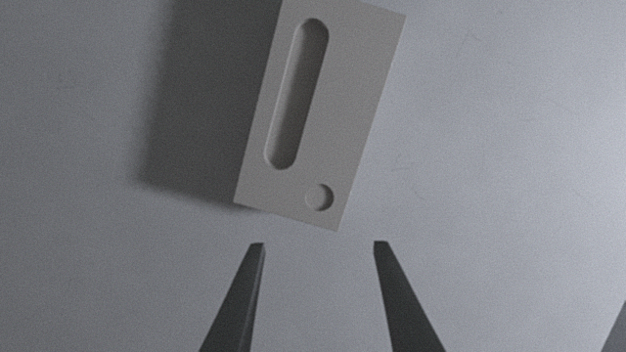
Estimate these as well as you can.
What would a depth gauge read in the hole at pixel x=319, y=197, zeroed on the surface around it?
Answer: 3 millimeters.
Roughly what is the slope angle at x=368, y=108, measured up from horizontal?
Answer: 0 degrees.
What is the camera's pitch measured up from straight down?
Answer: 12 degrees.
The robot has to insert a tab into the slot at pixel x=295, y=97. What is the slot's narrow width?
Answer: 23 millimeters.
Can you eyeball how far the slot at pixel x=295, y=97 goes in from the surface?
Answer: 10 millimeters.
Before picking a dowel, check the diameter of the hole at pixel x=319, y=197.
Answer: 21 millimeters.
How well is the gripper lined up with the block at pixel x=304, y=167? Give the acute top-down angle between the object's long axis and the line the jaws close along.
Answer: 73 degrees.
